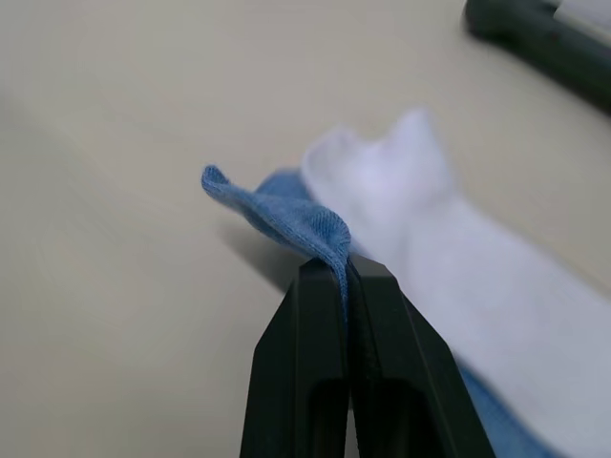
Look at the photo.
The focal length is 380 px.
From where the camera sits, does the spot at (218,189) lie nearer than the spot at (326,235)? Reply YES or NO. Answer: NO.
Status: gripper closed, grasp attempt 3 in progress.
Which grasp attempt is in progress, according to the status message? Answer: Grasp attempt 3 is in progress.
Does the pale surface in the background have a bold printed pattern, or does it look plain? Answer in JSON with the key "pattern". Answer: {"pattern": "plain"}
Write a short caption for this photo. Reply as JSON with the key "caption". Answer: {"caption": "A black gripper pinching a piece of blue fabric next to white fabric on a pale surface"}
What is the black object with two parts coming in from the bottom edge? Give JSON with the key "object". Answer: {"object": "gripper jaws"}
